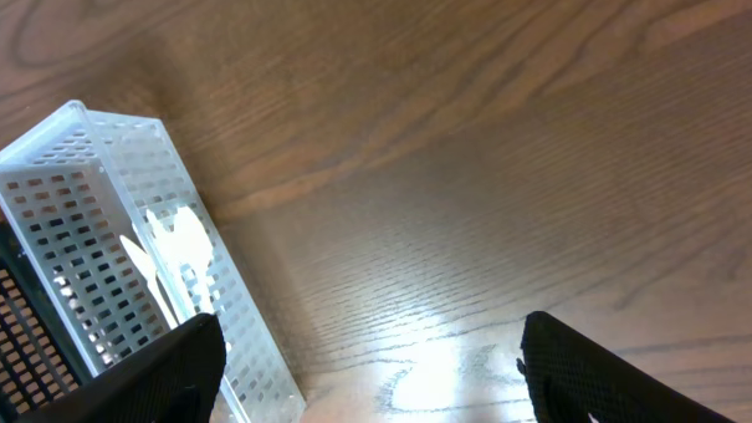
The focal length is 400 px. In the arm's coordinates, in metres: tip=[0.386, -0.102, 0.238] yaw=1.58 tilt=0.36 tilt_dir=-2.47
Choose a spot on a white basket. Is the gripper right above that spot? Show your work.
White basket: at (91, 176)
Where the gripper would land: (434, 196)
Gap right in the picture ≈ -0.342 m
Gap up in the picture ≈ 0.008 m
Picture right, in the arm's axes = (cos(yaw), sin(yaw)) = (cos(1.58), sin(1.58)) = (-0.009, 1.000)
Picture up, in the arm's axes = (-sin(yaw), cos(yaw)) = (-1.000, -0.009)
Move = gap right × picture right + gap up × picture up = -0.342 × (-0.009, 1.000) + 0.008 × (-1.000, -0.009) = (-0.005, -0.342) m
New position = tip + move = (0.386, -0.102) + (-0.005, -0.342) = (0.381, -0.444) m
Distance to move = √((-0.005)² + (-0.342)²) = 0.342 m
Lined up (within 0.02 m)? 0.342 ≥ 0.02, so no
